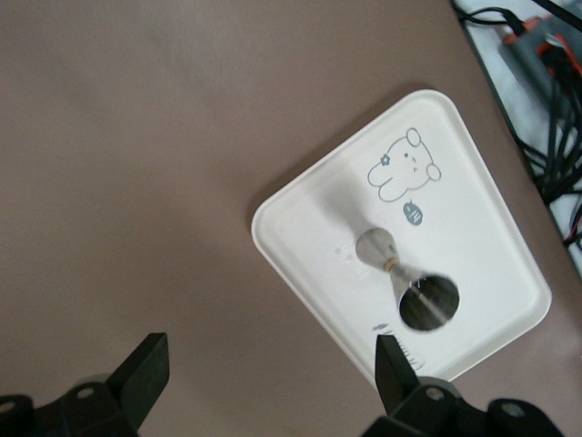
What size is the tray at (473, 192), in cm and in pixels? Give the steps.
Actual size ≈ 22.5 cm
Edge pixels: (319, 322), (497, 191)
Size in pixels = √((497 - 319)² + (322 - 191)²) = 221 px
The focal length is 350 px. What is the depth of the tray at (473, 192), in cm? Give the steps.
Distance from the camera = focal length · actual size / size in pixels = 350 · 22.5 / 221 = 35.6 cm
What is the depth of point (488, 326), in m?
0.410
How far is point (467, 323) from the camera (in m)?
0.405
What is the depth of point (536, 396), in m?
0.457
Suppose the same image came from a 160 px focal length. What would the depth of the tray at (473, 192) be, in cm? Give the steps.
Distance from the camera = focal length · actual size / size in pixels = 160 · 22.5 / 221 = 16.3 cm
